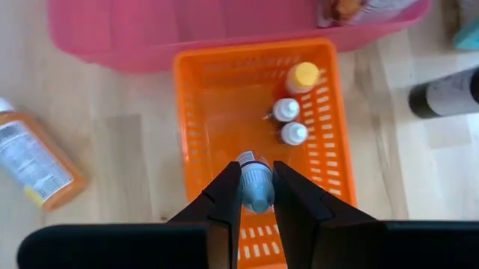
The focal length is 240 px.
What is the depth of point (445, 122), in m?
0.232
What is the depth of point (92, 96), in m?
0.214
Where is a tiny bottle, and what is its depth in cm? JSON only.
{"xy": [254, 183], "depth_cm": 9.6}
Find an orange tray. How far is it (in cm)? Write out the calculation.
Pixel: (188, 150)
Endpoints: (181, 137), (344, 120)
Span in the image = sqrt((344 - 181)^2 + (137 - 120)^2) = 164 px
Actual span: about 11.1 cm
Distance from the camera = focal length * actual span / span in the image = 240 * 11.1 / 164 = 16.2 cm
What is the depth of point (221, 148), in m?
0.216
